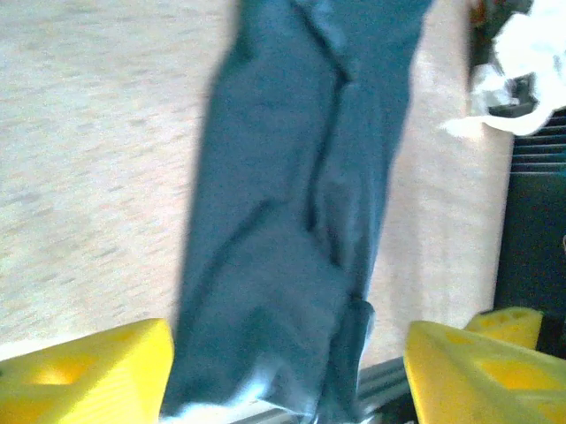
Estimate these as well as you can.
[request] Of the two, the tan desk near (88, 132) and the dark slate-blue t-shirt near (292, 221), which one is farther back? Answer in a sentence.
[reply] In this photo, of the tan desk near (88, 132) and the dark slate-blue t-shirt near (292, 221), the more distant one is the dark slate-blue t-shirt.
[request] Which of the two, the spot at pixel (395, 188) or the spot at pixel (500, 303), is further from the camera? Answer in a sentence.
[reply] Between the spot at pixel (395, 188) and the spot at pixel (500, 303), the one lying at greater depth is the spot at pixel (500, 303).
[request] Compare the depth of the spot at pixel (88, 201) and the spot at pixel (297, 370); which is closer to the camera? Answer in a sentence.
[reply] Of the spot at pixel (297, 370) and the spot at pixel (88, 201), the one nearer the lens is the spot at pixel (88, 201).
[request] The spot at pixel (413, 79) or the spot at pixel (11, 201): which one is nearer the camera? Answer in a sentence.
[reply] The spot at pixel (413, 79) and the spot at pixel (11, 201) differ in depth, and the closer of them is the spot at pixel (11, 201).
[request] From the camera, how far is the spot at pixel (195, 363)? Roughly is fine. Answer in a sentence.
[reply] The distance from the camera to the spot at pixel (195, 363) is 22 cm.
[request] Next, the distance between the tan desk near (88, 132) and the dark slate-blue t-shirt near (292, 221). Roughly is fine. Answer in a sentence.
[reply] The real-world distance between the tan desk near (88, 132) and the dark slate-blue t-shirt near (292, 221) is approximately 16 cm.
